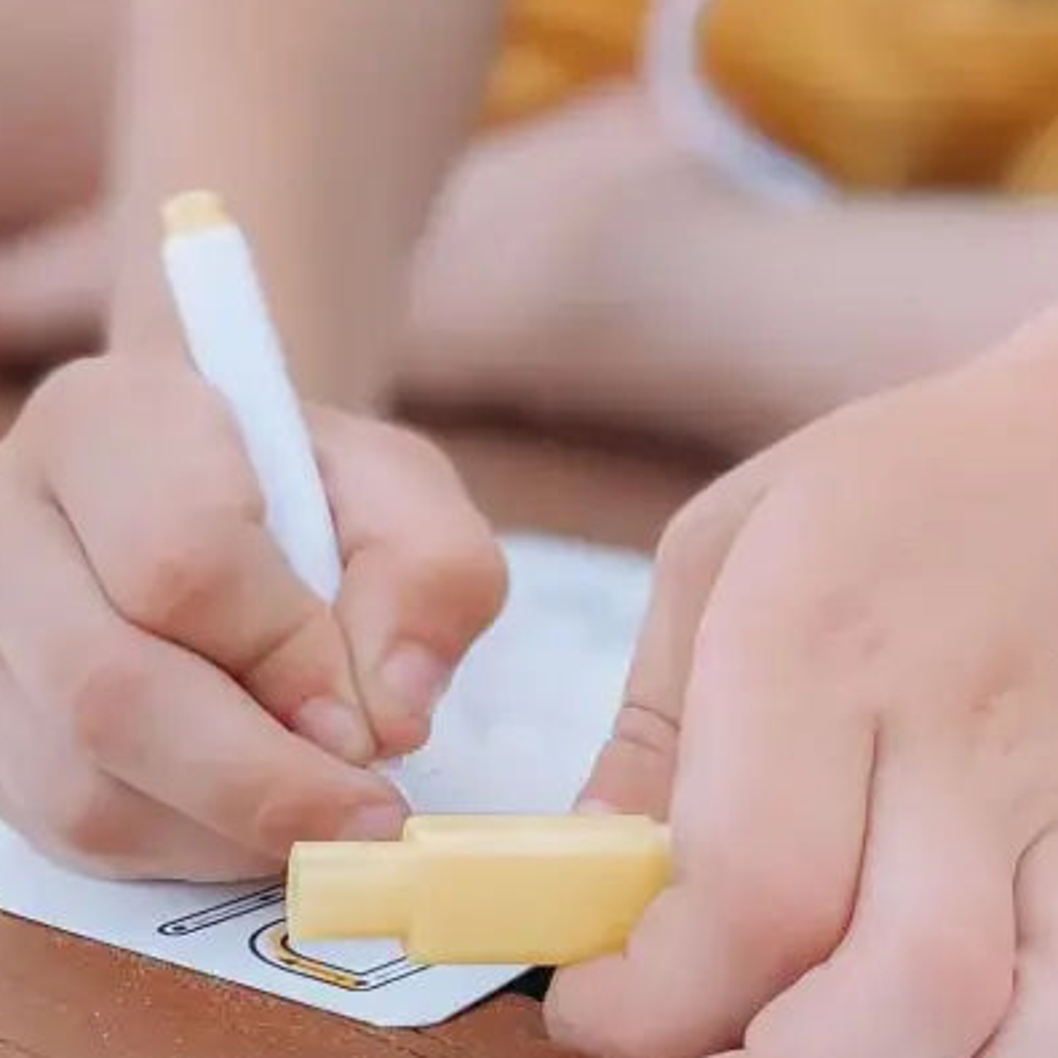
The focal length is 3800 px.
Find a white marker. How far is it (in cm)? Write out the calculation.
Location: (252, 378)
Endpoints: (183, 196), (332, 597)
Apparent size = sqrt((332 - 183)**2 + (597 - 196)**2) = 428 px
Actual size ~ 5.0 cm
Distance from the camera = focal length * actual size / apparent size = 3800 * 5.0 / 428 = 44.4 cm
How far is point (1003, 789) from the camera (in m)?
0.397
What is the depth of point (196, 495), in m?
0.429
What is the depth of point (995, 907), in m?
0.386
